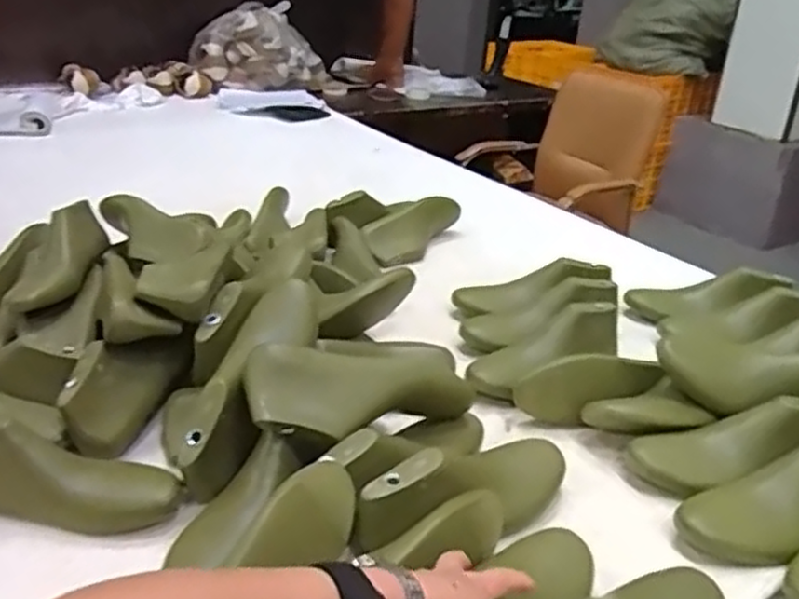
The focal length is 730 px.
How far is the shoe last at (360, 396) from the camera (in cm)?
74.5
